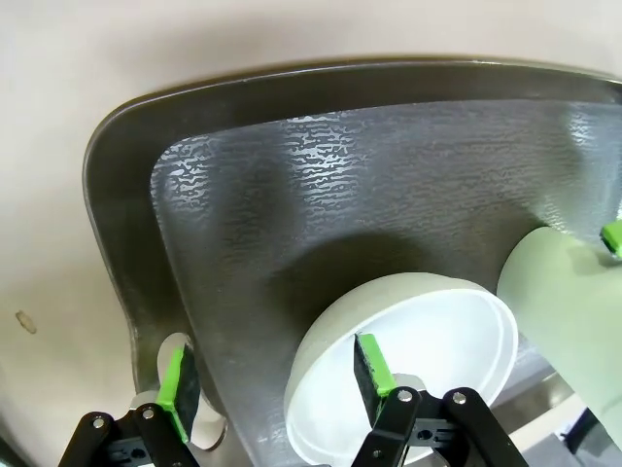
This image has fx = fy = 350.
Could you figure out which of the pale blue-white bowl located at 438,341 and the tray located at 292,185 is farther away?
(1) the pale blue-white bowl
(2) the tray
(1)
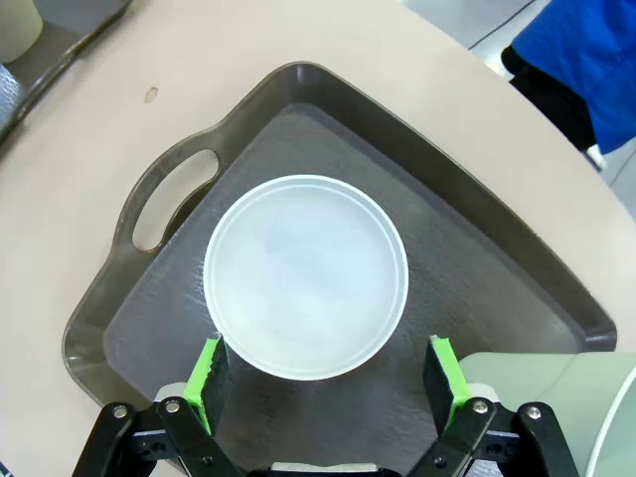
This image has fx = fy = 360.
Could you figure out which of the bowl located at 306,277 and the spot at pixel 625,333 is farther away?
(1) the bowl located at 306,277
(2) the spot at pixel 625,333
(2)
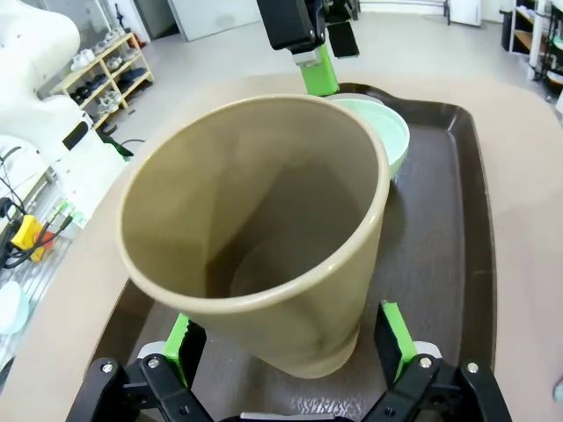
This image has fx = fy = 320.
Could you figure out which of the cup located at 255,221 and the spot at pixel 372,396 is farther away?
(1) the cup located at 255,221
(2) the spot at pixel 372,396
(2)
